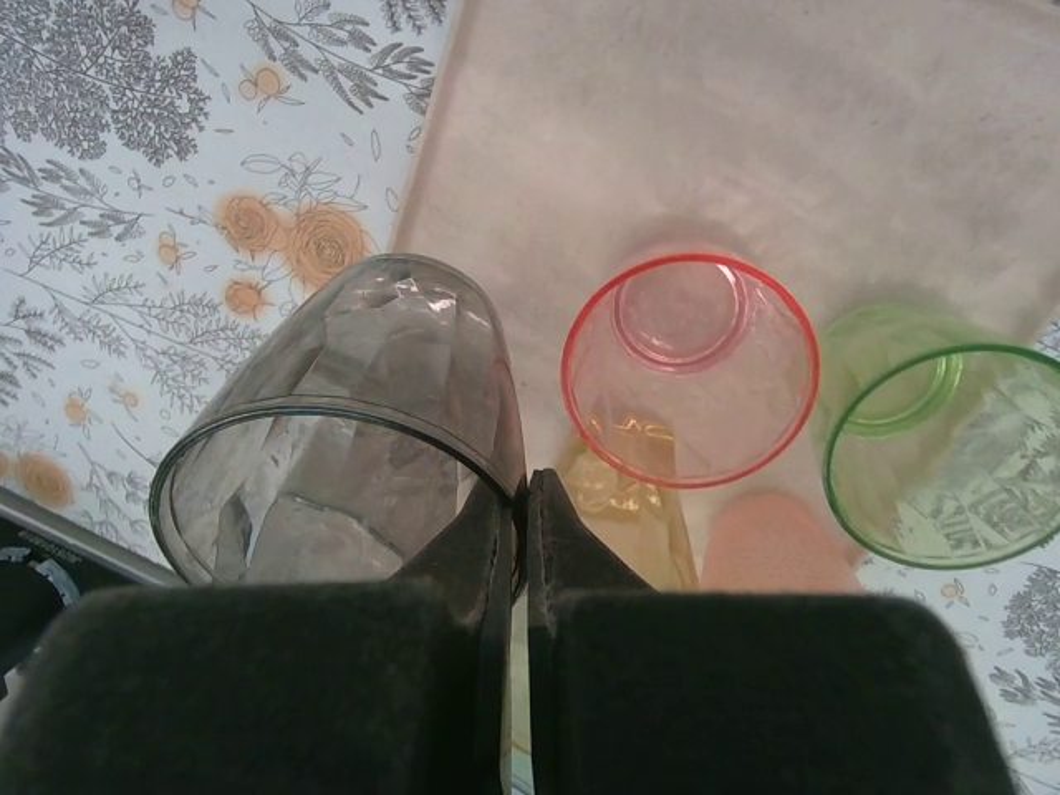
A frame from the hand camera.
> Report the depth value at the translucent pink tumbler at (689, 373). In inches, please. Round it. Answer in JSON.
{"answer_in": 12}
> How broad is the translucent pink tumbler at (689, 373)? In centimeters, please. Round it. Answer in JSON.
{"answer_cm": 12}
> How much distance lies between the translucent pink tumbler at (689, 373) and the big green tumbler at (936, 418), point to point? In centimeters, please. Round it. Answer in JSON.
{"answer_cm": 11}
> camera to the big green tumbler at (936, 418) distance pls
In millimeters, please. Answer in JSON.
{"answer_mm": 294}
